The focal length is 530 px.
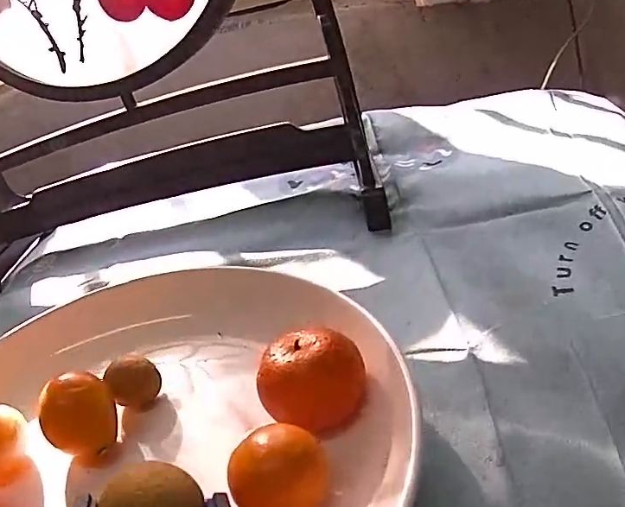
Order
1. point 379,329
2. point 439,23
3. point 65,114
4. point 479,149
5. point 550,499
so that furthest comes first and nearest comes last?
point 65,114
point 439,23
point 479,149
point 379,329
point 550,499

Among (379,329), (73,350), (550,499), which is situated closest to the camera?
(550,499)

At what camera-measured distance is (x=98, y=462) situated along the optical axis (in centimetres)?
21.1

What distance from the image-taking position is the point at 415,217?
0.369m

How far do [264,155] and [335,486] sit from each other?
0.300m

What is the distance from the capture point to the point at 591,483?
6.36 inches

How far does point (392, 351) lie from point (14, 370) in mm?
212

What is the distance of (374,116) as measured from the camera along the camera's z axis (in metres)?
0.561

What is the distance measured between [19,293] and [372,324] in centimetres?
30.6

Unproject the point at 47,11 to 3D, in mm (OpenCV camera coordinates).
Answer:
(-198, -215, 375)

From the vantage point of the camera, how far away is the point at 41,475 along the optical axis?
208 mm

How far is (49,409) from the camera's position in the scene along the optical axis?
202 millimetres

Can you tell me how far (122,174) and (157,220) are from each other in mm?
53

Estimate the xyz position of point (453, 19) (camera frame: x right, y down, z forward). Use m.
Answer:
(0.290, -0.448, 0.924)

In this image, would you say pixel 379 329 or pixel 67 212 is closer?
pixel 379 329

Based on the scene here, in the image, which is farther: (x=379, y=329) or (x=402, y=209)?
(x=402, y=209)

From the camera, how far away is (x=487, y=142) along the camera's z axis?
18.65 inches

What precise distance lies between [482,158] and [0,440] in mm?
413

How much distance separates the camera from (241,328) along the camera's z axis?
0.273 m

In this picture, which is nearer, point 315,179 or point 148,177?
point 148,177

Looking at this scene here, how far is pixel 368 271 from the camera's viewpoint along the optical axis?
0.330m

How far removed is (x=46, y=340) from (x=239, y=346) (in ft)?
0.389

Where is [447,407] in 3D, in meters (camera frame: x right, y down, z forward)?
(0.059, 0.061, 0.215)
